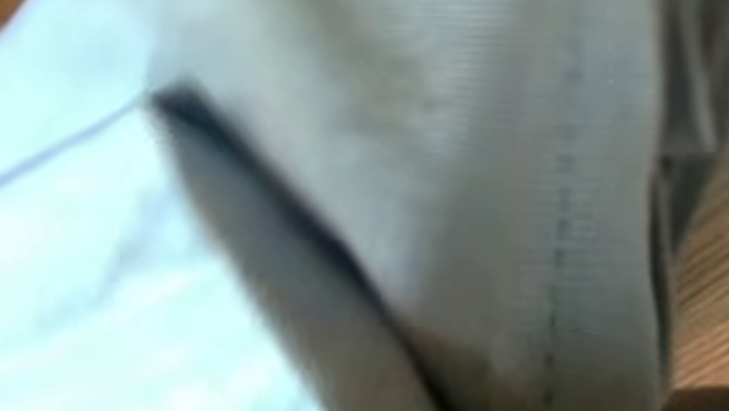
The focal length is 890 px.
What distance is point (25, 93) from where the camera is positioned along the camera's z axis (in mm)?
259

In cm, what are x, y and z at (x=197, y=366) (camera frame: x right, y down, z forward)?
(-5.0, 4.9, 30.0)

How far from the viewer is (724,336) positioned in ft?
0.711

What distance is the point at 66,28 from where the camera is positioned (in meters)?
0.237

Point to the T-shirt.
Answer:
[447, 175]

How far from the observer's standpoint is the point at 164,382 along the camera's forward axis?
1.016 ft

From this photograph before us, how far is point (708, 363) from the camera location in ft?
0.733

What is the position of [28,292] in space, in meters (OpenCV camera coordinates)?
(-0.102, 0.026, 0.306)

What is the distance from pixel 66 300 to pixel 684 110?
0.205 m

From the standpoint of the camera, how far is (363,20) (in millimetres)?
199

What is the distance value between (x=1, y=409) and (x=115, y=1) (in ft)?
0.603

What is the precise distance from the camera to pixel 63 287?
0.298m

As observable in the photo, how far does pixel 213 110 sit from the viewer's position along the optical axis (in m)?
0.229
